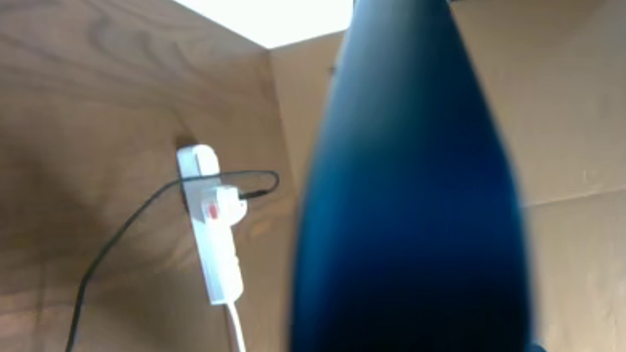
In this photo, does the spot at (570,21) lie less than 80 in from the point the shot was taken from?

Yes

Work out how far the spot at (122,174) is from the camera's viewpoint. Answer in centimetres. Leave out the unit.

57.7

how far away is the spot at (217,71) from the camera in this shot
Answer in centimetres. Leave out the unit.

85.8

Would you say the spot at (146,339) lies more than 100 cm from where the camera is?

No

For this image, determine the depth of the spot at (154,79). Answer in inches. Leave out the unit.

26.7

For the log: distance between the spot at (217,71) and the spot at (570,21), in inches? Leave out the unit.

24.5

